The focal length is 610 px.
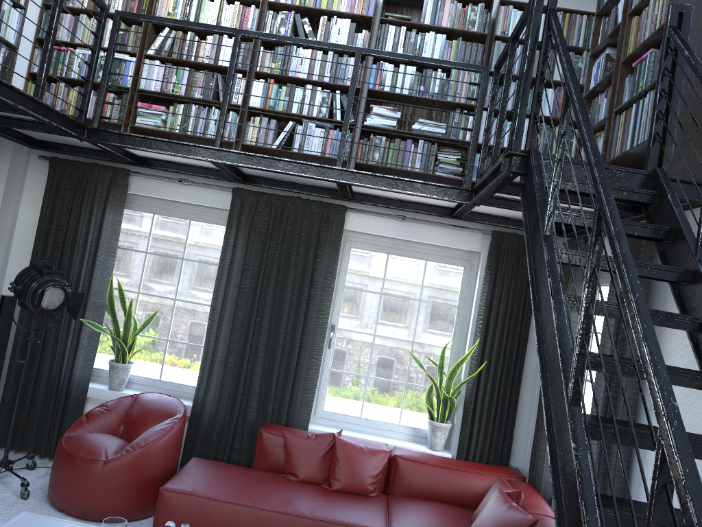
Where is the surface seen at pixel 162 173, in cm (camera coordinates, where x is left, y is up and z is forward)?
(156, 54, 503)

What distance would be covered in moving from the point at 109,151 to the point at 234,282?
4.45ft

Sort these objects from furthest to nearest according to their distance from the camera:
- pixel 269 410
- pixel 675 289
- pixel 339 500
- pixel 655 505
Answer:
pixel 269 410 → pixel 339 500 → pixel 675 289 → pixel 655 505

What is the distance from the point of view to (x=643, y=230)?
2.46m

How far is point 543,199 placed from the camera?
96.2 inches

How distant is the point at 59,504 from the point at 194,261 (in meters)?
2.00

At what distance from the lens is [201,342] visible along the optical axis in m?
5.06

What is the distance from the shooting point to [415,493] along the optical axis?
4323 mm

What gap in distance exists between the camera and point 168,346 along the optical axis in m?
5.06

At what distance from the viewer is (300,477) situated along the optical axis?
4.18 metres

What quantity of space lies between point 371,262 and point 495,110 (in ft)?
5.11

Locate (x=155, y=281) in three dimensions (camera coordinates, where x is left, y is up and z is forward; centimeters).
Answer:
(165, -36, 511)

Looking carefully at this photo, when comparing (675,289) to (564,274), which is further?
(564,274)

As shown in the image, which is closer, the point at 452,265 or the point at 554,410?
the point at 554,410

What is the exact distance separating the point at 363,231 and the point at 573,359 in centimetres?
327

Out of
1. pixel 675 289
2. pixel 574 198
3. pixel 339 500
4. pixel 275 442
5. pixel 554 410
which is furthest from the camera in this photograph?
pixel 275 442

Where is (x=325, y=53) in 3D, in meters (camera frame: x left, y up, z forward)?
(0.20, 1.50, 4.91)

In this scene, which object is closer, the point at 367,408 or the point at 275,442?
the point at 275,442

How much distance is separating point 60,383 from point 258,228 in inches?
78.7

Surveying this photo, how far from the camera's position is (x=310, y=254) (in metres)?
4.79

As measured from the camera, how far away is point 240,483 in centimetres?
398

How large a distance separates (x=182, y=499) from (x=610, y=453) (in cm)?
252

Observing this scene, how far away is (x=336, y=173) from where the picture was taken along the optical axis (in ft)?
13.2
